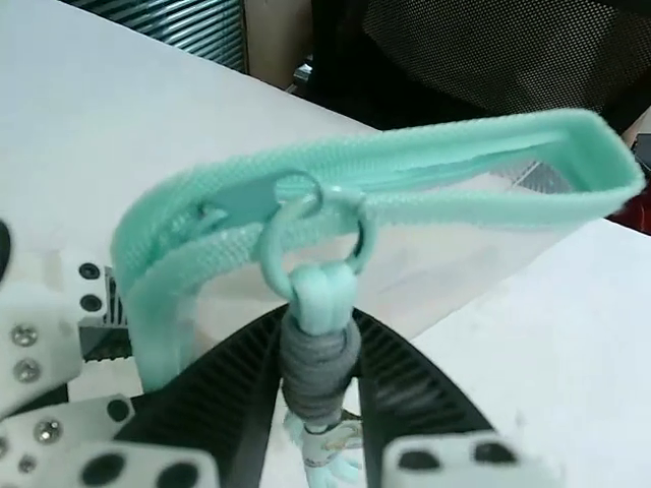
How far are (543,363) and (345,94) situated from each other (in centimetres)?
52.9

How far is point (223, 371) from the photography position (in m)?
0.102

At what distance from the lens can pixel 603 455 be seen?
10.88 inches

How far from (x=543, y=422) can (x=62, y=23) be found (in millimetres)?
602

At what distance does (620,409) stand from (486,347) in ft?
0.297

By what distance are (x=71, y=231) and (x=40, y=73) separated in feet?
0.719

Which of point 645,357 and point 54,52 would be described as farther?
point 54,52

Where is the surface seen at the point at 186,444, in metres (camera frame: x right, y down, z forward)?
(-0.023, 0.037, 0.081)

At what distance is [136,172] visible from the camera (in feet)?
1.255

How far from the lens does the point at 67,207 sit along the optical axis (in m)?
0.348

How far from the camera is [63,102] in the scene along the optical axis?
0.430 metres

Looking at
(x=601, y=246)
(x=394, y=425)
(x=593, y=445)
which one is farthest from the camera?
(x=601, y=246)

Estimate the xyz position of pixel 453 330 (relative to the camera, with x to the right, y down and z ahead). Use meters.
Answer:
(0.092, 0.065, 0.320)

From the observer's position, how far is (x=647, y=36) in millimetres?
509

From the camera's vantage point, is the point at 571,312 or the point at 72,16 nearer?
the point at 571,312

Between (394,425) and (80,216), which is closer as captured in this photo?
(394,425)

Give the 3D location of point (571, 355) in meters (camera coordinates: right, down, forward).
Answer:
(0.173, 0.082, 0.320)

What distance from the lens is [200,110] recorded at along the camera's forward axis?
0.451 m

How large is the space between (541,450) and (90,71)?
1.656 feet

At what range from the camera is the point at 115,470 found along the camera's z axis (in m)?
0.071

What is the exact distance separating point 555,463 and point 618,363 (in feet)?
0.319

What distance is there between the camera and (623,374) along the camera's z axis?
0.316m

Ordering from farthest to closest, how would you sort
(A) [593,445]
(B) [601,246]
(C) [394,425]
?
(B) [601,246] → (A) [593,445] → (C) [394,425]
